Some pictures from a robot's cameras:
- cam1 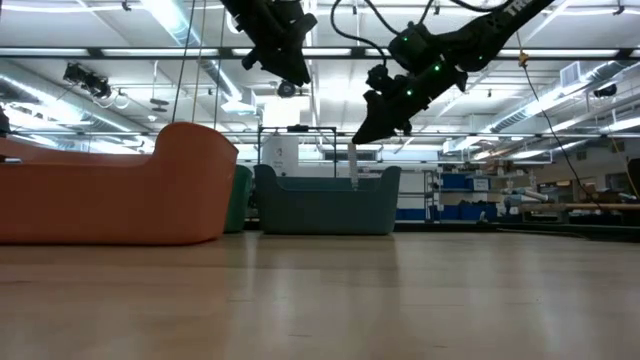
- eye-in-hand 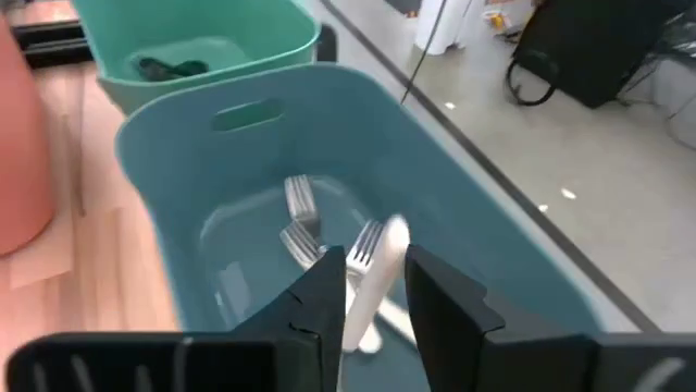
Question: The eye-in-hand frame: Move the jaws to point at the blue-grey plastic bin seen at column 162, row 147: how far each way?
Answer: left 5.4 in, up 0.1 in

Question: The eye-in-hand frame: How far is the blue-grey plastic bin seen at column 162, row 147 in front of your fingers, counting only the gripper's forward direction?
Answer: 5.6 in

